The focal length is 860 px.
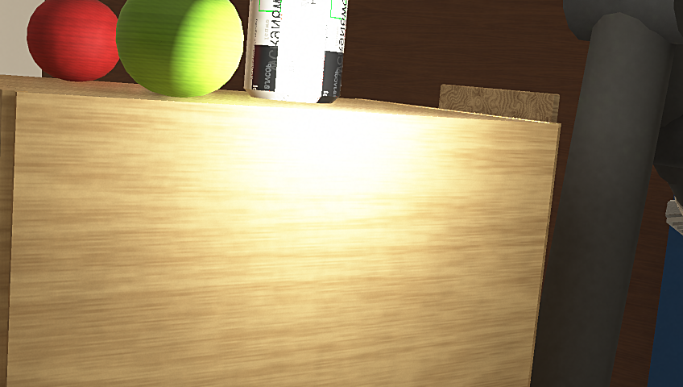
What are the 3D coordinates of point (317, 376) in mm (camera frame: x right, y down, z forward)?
(-15, 118, 558)

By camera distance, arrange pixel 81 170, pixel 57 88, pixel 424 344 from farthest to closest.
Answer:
pixel 424 344 > pixel 57 88 > pixel 81 170

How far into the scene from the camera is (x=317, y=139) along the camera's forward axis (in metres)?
0.530

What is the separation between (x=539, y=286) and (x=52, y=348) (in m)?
0.361

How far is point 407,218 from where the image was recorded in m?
0.577

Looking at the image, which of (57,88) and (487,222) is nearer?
(57,88)

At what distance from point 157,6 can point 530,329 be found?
364mm

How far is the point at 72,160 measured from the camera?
1.481ft

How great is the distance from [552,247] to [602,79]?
0.172 m

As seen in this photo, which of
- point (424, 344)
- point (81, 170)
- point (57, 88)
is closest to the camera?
point (81, 170)

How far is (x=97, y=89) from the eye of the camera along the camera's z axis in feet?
1.817

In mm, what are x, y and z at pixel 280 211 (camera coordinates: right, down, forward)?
(-37, 11, 524)

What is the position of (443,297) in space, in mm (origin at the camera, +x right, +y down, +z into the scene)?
(71, 73, 606)

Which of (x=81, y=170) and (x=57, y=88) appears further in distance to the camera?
(x=57, y=88)

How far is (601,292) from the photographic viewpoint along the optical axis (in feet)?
2.722

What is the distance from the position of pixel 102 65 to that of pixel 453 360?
1.103 ft

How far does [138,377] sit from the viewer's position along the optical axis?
491 millimetres

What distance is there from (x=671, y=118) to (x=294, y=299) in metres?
0.575

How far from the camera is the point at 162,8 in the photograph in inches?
19.58

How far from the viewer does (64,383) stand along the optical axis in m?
0.468

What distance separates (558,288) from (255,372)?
1.349 feet

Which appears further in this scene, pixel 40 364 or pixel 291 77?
pixel 291 77

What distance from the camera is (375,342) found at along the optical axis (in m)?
0.580
